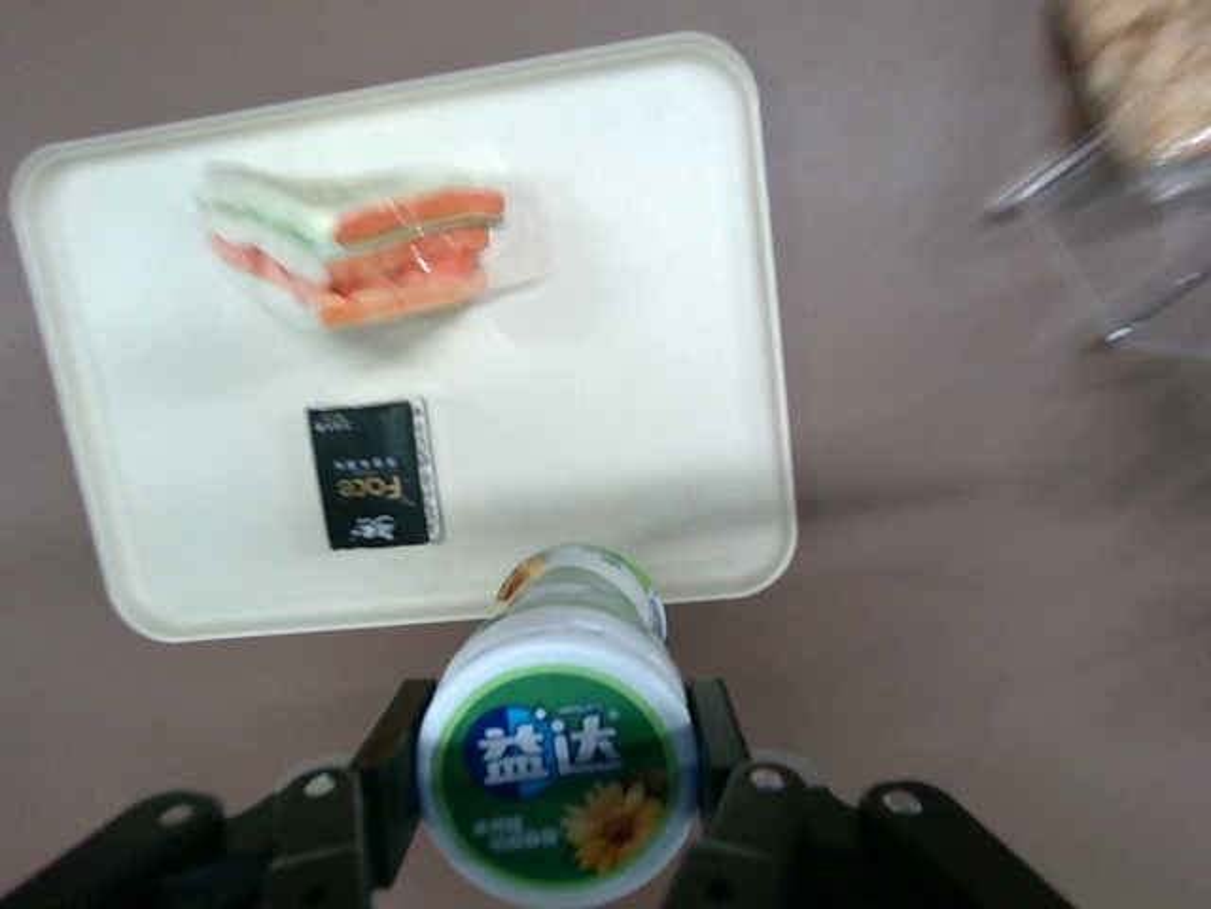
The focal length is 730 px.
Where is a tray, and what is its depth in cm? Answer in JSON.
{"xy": [608, 398], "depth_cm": 37.3}
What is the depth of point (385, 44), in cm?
35.6
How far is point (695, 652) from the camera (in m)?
0.394
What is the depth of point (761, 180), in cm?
34.9
